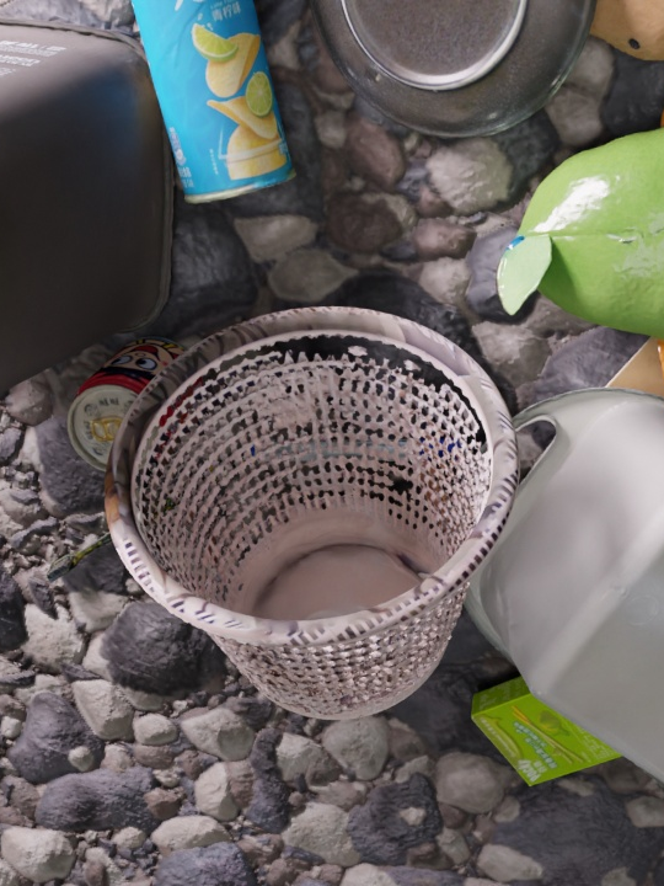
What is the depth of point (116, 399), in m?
0.703
